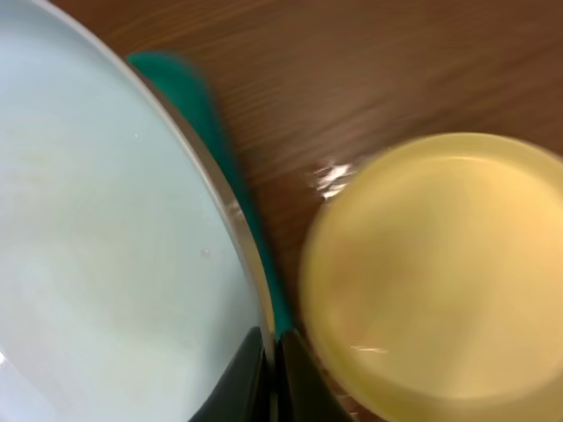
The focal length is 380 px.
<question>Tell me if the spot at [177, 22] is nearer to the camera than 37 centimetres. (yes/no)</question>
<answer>Yes.</answer>
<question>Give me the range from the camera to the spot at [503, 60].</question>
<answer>~24.0 centimetres.</answer>
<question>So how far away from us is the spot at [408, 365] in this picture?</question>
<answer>~24.6 centimetres.</answer>
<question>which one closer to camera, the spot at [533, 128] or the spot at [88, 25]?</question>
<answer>The spot at [533, 128].</answer>
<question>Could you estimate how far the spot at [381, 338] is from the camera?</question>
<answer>~24.8 centimetres.</answer>
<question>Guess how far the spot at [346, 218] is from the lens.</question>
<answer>~24.7 centimetres.</answer>
